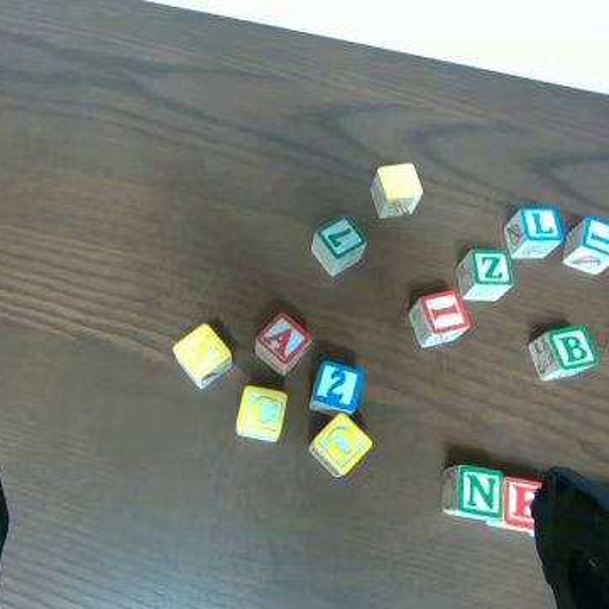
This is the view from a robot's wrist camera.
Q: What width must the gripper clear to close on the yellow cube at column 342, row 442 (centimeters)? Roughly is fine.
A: 3 cm or so.
